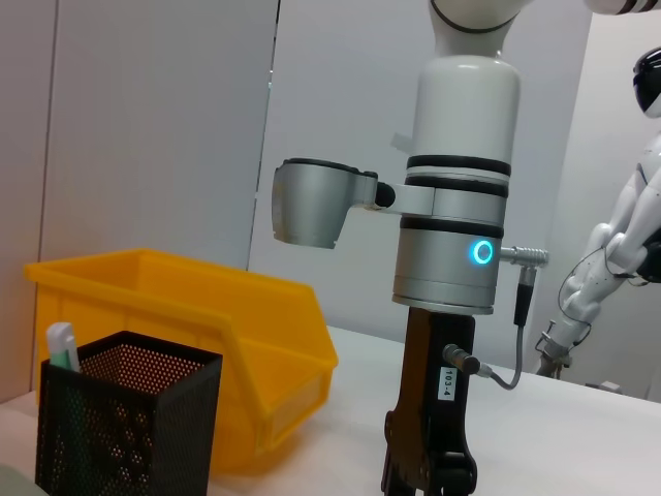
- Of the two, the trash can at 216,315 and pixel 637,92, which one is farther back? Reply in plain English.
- Pixel 637,92 sits farther back.
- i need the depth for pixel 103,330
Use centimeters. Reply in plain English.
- Estimated at 46.6 cm.
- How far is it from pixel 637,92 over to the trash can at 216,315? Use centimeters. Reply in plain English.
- roughly 191.9 cm
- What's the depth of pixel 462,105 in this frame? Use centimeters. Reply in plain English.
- Roughly 36.6 cm.
